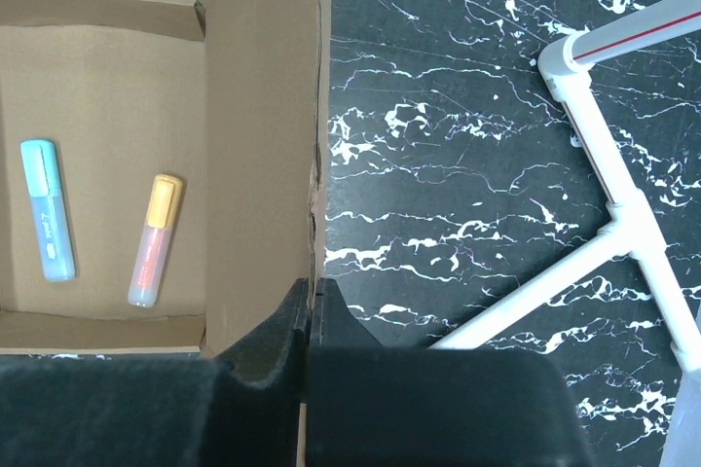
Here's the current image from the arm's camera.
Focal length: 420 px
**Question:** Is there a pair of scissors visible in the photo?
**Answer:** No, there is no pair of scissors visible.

**Question:** The blue marker at (x=48, y=208) — real length (cm)?
**Answer:** roughly 11.8 cm

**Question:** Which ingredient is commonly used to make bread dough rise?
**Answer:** Yeast

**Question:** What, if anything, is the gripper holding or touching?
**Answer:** The edge of a cardboard box

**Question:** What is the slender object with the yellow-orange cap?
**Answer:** It is a marker pen.

